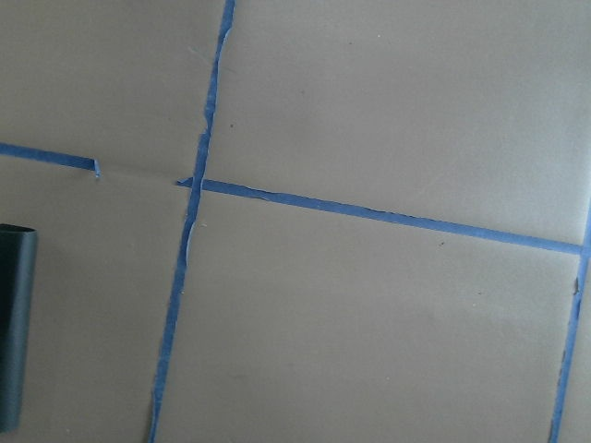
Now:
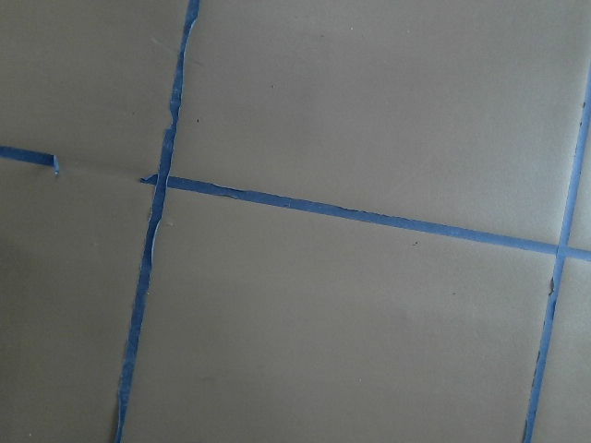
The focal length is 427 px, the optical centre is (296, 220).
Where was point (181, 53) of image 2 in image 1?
[215, 60]
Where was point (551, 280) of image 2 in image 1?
[576, 280]
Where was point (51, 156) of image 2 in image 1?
[92, 160]
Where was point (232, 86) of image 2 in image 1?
[263, 92]
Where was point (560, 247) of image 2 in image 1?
[584, 248]
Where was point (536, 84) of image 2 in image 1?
[559, 88]
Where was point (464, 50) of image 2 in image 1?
[487, 55]
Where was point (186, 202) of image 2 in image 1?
[220, 204]
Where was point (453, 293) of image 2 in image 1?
[479, 293]
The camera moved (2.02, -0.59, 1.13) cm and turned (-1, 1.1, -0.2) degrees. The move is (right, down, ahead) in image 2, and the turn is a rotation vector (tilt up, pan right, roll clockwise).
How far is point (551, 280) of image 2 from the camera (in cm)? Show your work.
In image 1: (576, 280)
Lens distortion: small
Corrected for the turn = (576, 280) rotated by (1, -1.1, 0.2) degrees = (564, 273)
Disparity in x = 564 − 551 = 13 px
Pixels from centre = 564 − 296 = 268 px
Depth = (focal length × move right − pixels from centre × move ahead) / disparity = (427 × 2.02 − 268 × 1.13) / 13 = (862.54 − 302.84) / 13 = 559.7 / 13 = 43.1 cm
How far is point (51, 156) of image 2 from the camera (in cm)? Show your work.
In image 1: (92, 160)
Lens distortion: small
Corrected for the turn = (92, 160) rotated by (1, -1.1, 0.2) degrees = (82, 151)
Disparity in x = 82 − 51 = 31 px
Pixels from centre = 82 − 296 = -214 px
Depth = (focal length × move right − pixels from centre × move ahead) / disparity = (427 × 2.02 − (-214) × 1.13) / 31 = (862.54 − (-241.82)) / 31 = 1104.36 / 31 = 35.6 cm
